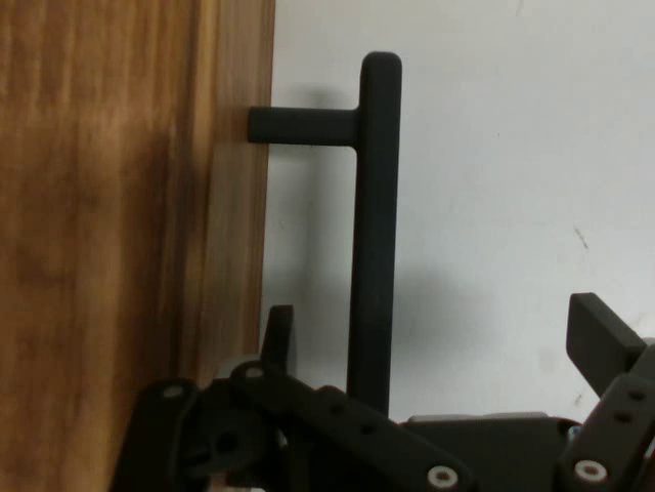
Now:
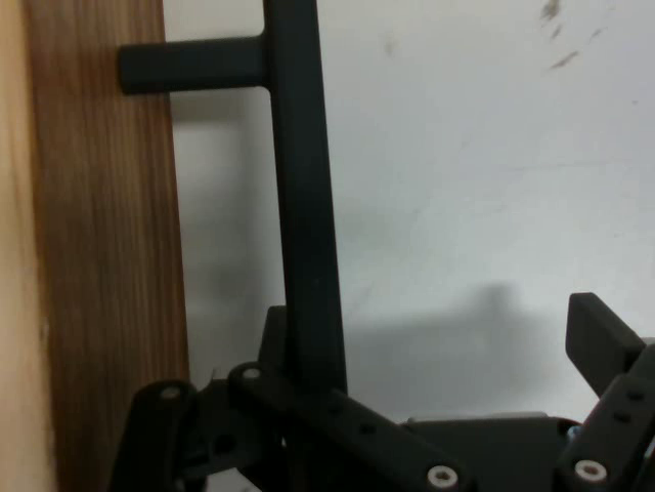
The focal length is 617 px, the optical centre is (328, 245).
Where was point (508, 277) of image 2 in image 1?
out of view
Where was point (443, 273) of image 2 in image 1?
out of view
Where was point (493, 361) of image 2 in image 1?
out of view
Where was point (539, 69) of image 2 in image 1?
out of view
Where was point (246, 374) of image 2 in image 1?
on the gripper
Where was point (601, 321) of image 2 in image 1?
on the gripper
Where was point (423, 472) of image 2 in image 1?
on the gripper
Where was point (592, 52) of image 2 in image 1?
out of view
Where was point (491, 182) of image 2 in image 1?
out of view
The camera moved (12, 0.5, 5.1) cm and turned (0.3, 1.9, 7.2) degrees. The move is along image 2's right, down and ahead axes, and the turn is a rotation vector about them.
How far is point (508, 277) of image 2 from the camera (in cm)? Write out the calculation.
In image 1: out of view, so can't triangulate
Depth by eye ≈ 24.5 cm
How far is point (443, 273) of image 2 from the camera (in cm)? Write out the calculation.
In image 1: out of view, so can't triangulate
Depth by eye ≈ 24.3 cm
